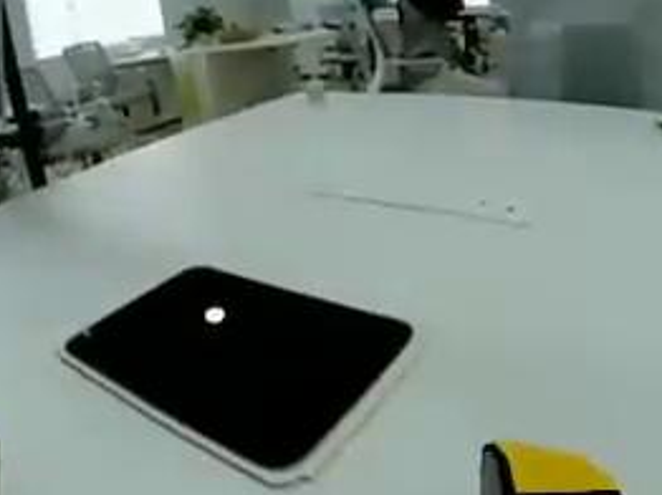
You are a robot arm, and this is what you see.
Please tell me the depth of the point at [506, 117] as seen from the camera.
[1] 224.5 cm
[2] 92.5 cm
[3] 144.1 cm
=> [2]
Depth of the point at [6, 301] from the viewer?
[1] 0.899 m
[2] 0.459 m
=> [2]
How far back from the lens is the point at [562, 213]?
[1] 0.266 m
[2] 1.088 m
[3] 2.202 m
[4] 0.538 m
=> [4]
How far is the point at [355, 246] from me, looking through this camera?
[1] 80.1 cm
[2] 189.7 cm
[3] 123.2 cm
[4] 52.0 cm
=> [4]
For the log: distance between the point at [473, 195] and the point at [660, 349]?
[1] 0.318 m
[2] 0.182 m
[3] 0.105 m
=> [1]
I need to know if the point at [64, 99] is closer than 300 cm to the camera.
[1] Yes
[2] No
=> [2]
